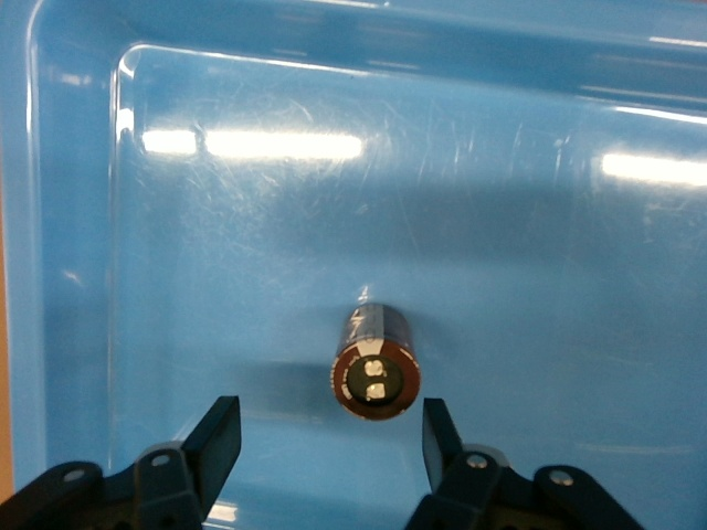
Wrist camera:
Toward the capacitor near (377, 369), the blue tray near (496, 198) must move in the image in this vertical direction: down.
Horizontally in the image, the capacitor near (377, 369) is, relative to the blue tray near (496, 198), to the left.
